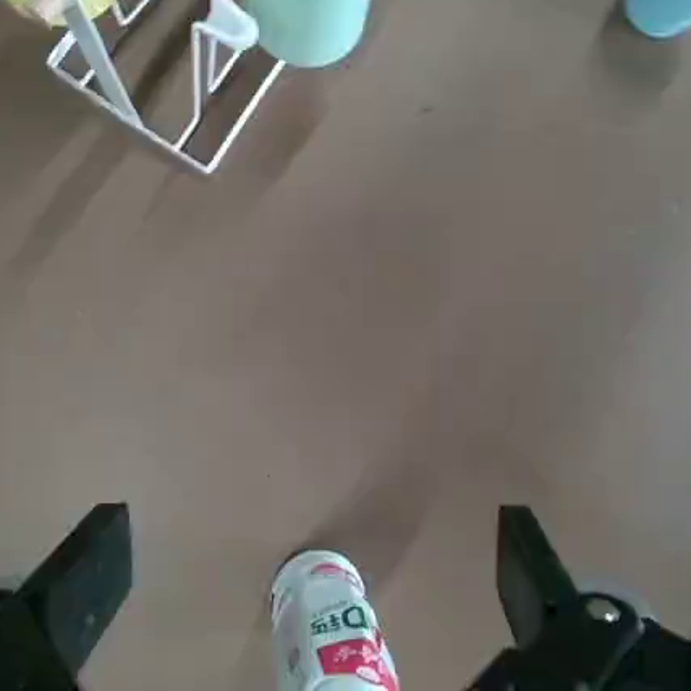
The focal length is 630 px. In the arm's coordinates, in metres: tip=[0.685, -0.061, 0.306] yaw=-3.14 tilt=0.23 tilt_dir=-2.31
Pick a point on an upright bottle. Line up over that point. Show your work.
Upright bottle: pixel (330, 640)
Going straight down, the gripper lands at: (281, 400)
Offset right in the image ≈ 0.023 m
Offset up in the image ≈ -0.116 m
Image right, in the arm's axes = (cos(yaw), sin(yaw)) = (cos(-3.14), sin(-3.14)) = (-1.000, -0.002)
Image up, in the arm's axes = (-sin(yaw), cos(yaw)) = (0.002, -1.000)
Move = offset right × image right + offset up × image up = 0.023 × (-1.000, -0.002) + (-0.116) × (0.002, -1.000) = (-0.023, 0.116) m
Target = tip + move = (0.685, -0.061) + (-0.023, 0.116) = (0.662, 0.055) m
Distance to move = √((-0.023)² + 0.116²) = 0.118 m
Lined up to begin with (within 0.02 m)? 0.118 ≥ 0.02, so no
